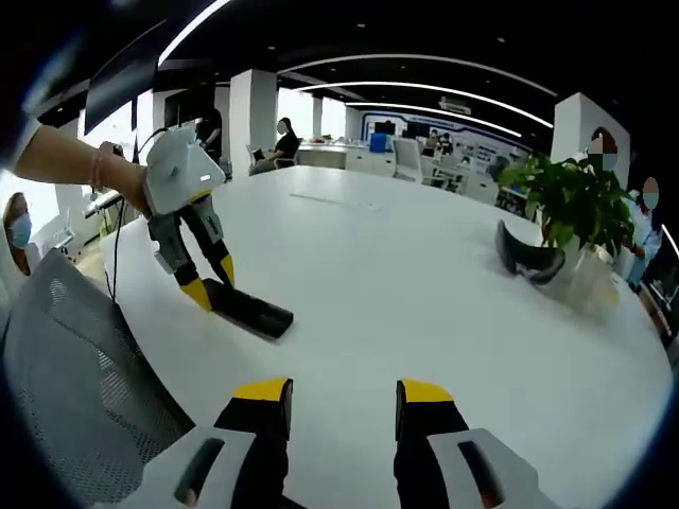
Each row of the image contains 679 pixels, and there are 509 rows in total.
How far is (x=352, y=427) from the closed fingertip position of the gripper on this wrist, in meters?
0.07

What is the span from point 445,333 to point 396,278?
11.5 centimetres

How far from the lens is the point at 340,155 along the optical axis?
279.5cm

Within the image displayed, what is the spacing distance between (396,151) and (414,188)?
4.995 feet

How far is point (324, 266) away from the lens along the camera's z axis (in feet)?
1.12

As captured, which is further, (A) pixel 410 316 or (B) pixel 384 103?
(B) pixel 384 103

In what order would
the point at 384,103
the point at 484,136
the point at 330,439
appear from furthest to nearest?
the point at 384,103 → the point at 484,136 → the point at 330,439

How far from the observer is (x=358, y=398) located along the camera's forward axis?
0.17 meters

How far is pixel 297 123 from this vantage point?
4.74 metres

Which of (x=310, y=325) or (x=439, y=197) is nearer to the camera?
(x=310, y=325)

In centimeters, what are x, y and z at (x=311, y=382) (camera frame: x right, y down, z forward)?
(-2.6, 10.0, 18.4)

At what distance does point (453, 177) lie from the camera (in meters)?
2.40

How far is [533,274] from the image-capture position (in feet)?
1.16

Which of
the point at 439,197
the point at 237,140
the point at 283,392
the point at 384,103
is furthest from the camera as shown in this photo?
the point at 384,103

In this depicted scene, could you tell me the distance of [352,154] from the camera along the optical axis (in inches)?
103.92

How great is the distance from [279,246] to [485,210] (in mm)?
791

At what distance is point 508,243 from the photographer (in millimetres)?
342

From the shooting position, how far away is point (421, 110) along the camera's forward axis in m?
4.65

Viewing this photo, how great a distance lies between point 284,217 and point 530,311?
53.7cm

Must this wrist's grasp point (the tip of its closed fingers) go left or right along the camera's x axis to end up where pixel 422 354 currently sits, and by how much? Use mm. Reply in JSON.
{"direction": "right", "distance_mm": 75}

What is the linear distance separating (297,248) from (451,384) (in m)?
0.31

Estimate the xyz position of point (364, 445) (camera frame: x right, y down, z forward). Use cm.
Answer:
(1.9, 13.6, 13.4)

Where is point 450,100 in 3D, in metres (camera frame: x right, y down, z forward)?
(2.748, -4.276, 3.847)

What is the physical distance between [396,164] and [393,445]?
2.48m

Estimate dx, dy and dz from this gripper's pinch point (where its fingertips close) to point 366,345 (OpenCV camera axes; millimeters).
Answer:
(16, 22, 96)

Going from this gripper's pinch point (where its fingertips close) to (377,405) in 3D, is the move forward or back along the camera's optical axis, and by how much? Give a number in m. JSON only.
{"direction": "forward", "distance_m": 0.038}

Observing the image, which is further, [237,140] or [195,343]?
[237,140]
